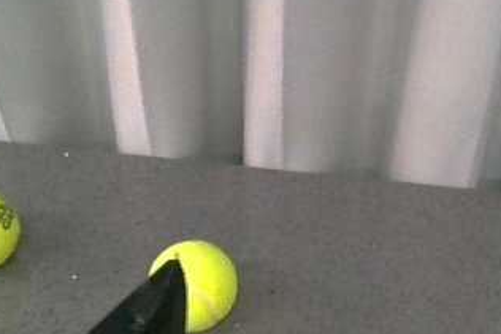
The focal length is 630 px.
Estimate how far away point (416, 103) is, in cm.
63.3
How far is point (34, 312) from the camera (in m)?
0.49
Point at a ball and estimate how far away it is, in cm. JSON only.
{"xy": [208, 269], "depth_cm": 46.3}
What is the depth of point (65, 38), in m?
0.65
